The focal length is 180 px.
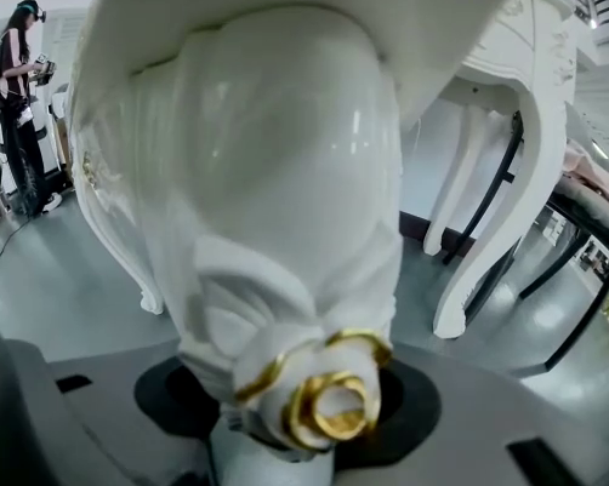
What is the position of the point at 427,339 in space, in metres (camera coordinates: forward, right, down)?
(0.403, 0.323, 0.249)

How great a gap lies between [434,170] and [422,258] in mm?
333

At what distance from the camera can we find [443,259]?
654 mm

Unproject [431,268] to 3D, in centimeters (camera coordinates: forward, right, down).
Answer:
(61.2, 46.8, 9.4)

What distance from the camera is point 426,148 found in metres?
0.56

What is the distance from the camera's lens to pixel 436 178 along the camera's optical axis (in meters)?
0.60

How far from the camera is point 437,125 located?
0.49m

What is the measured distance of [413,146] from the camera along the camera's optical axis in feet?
1.86

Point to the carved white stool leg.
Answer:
[283,229]

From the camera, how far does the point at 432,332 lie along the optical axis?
0.42 meters

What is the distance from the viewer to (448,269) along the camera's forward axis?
0.62m

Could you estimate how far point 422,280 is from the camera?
0.56m
